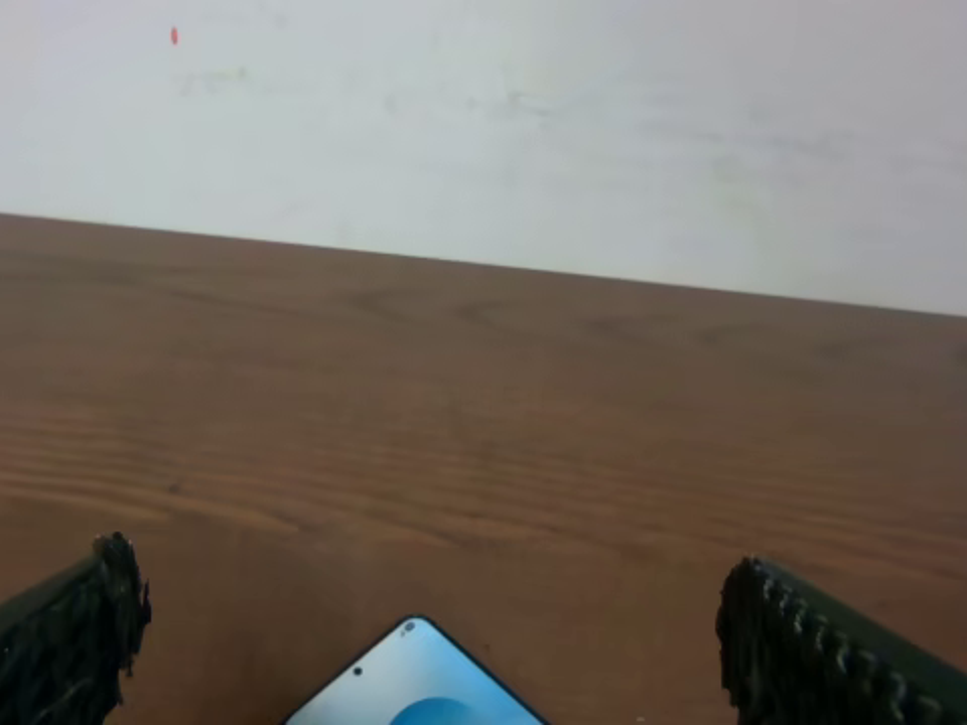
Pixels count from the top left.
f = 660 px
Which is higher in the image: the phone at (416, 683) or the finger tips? the finger tips
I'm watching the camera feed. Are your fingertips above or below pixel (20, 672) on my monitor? above
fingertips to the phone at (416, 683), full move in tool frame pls left by 0.5 centimetres, down by 14.5 centimetres, forward by 9.7 centimetres
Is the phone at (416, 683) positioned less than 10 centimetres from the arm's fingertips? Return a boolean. false
